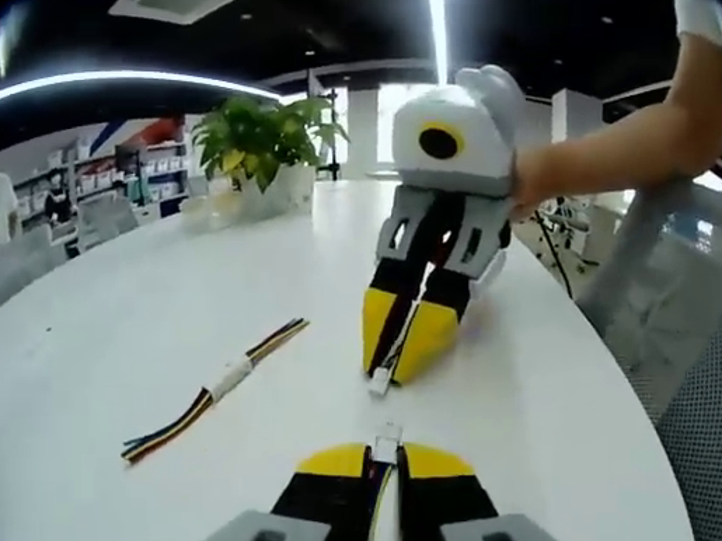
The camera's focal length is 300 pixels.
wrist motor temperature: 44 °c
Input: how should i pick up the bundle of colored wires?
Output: grip the white middle part gently
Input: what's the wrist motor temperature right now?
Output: the wrist motor is at 44 °c.
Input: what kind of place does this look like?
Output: it looks like an indoor office or lab with shelves and chairs in the background.
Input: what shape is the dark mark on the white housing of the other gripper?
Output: it's a dark oval with a yellow ring around it.
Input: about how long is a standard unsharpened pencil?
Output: it's about 19 centimeters long, or roughly 7.5 inches.
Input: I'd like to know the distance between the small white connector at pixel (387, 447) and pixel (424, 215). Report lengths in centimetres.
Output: roughly 14.5 cm
